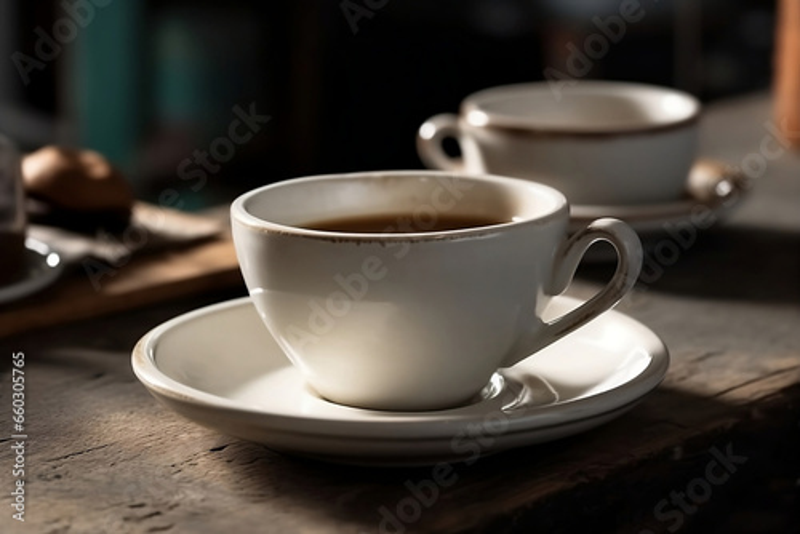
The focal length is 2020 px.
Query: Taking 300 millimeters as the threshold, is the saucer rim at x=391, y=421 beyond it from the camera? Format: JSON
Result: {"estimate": true}
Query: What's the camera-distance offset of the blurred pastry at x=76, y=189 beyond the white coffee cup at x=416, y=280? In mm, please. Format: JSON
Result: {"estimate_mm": 241}
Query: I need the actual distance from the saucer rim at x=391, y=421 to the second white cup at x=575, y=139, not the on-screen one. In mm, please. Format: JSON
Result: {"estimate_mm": 278}
